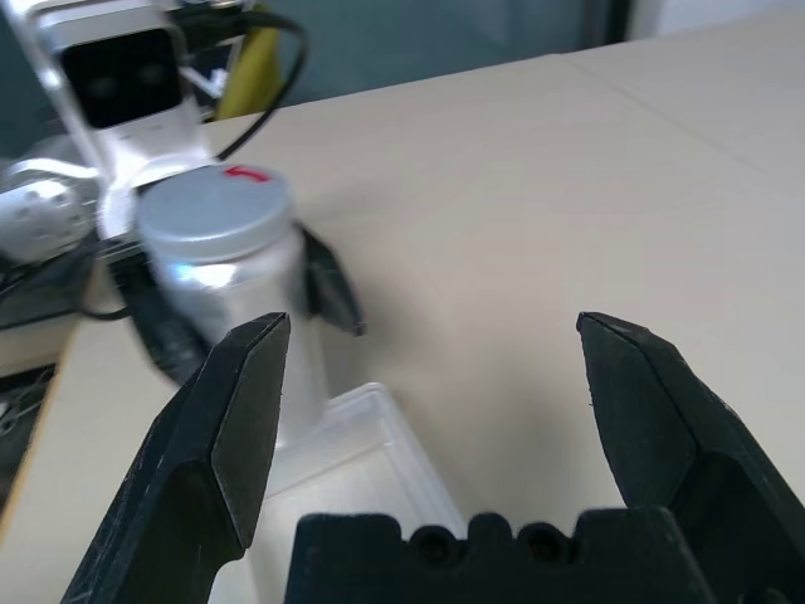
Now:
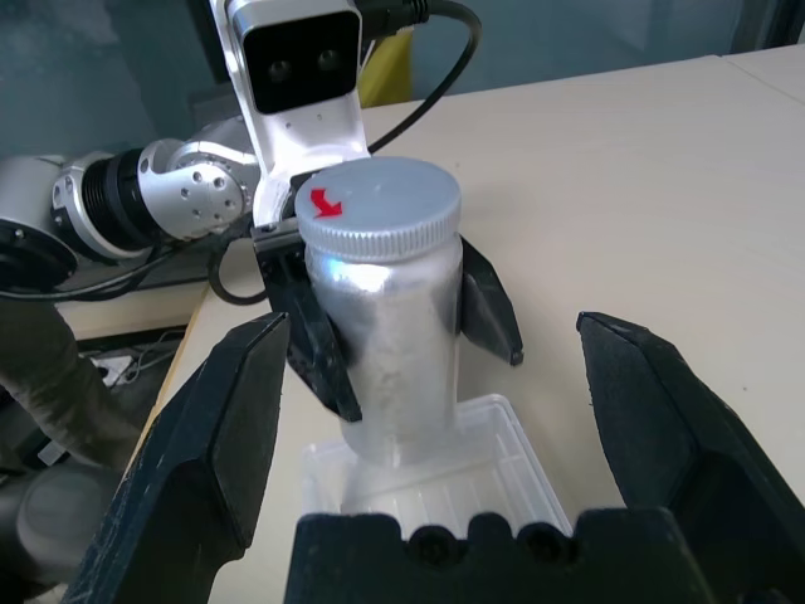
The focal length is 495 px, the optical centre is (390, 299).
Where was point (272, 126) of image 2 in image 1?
[108, 140]
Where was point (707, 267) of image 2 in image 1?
[562, 241]
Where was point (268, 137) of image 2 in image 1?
[105, 151]
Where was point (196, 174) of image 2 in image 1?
[33, 193]
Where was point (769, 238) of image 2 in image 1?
[610, 211]
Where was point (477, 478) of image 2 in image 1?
[369, 464]
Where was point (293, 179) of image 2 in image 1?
[139, 190]
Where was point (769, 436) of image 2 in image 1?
hidden
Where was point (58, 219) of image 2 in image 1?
out of view
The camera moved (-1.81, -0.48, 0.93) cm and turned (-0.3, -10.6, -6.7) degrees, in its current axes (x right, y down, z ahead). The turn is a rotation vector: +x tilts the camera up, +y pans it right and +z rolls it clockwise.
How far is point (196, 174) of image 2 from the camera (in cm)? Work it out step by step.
In image 1: (33, 193)
Lens distortion: small
With the camera's turn undone = (33, 193) rotated by (0.3, 10.6, 6.7) degrees = (169, 169)
Parallax in x = 169 - 196 = -27 px
Pixels from centre = 169 - 390 = -221 px
Depth = (focal length * move right - pixels from centre * move ahead) / parallax = (495 * (-1.81) - (-221) * 0.93) / (-27) = (-895.95 - (-205.53)) / (-27) = -690.42 / (-27) = 25.6 cm
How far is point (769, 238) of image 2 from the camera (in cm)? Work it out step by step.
In image 1: (610, 211)
Lens distortion: too large to triangulate
Depth by eye ≈ 38.4 cm
